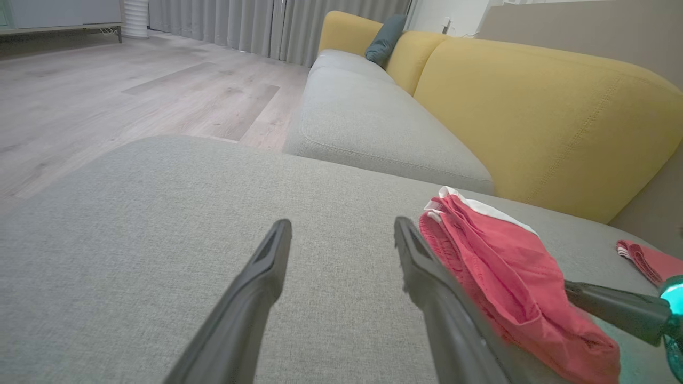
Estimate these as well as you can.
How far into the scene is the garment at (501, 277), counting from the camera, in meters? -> ~0.215 meters
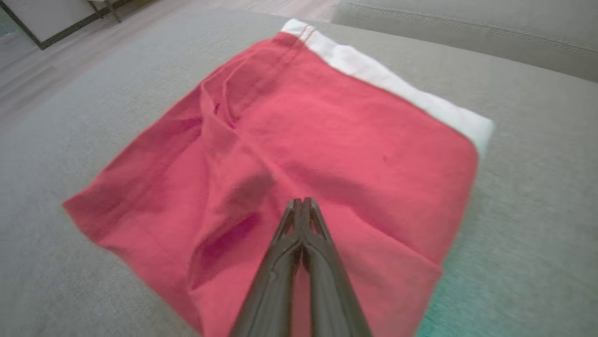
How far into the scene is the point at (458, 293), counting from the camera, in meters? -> ~0.113 meters
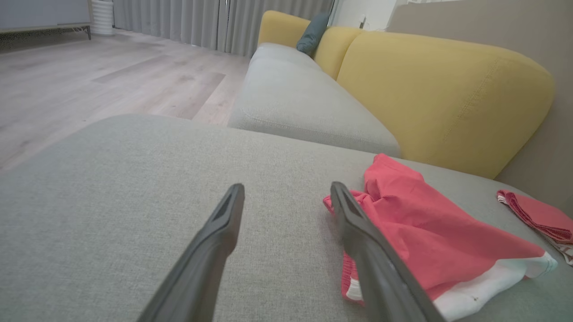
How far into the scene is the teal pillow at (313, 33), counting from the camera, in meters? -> ~2.226 meters
